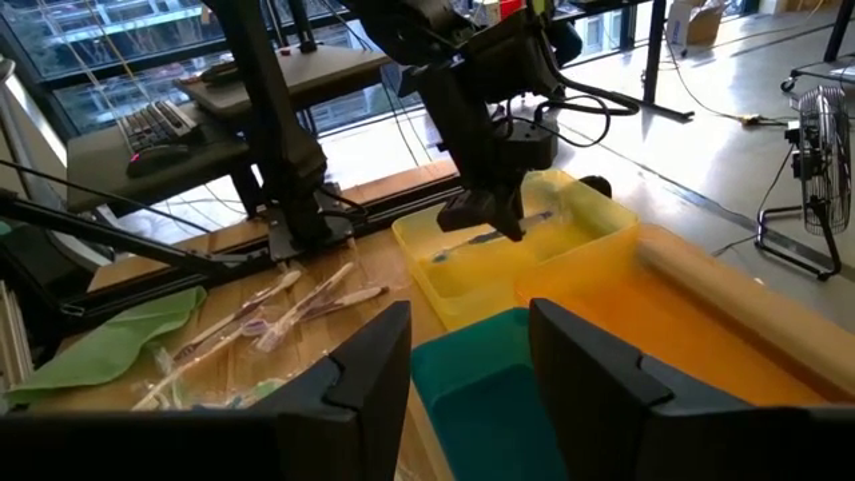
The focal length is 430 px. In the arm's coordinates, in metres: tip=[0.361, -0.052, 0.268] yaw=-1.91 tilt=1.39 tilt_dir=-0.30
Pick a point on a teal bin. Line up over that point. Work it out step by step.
Teal bin: at (473, 374)
Going straight down, the gripper lands: below the image
Error right in the image ~ -0.028 m
Error up in the image ~ 0.205 m
Image right, in the arm's axes = (cos(yaw), sin(yaw)) = (cos(-1.91), sin(-1.91)) = (-0.333, -0.943)
Image up, in the arm's axes = (-sin(yaw), cos(yaw)) = (0.943, -0.333)
Move = error right * image right + error up * image up = -0.028 * (-0.333, -0.943) + 0.205 * (0.943, -0.333) = (0.203, -0.042) m
New position = tip + move = (0.361, -0.052) + (0.203, -0.042) = (0.564, -0.094) m
Distance to move = sqrt(0.203**2 + (-0.042)**2) = 0.207 m
Lined up to begin with (within 0.02 m)? 0.207 >= 0.02, so no
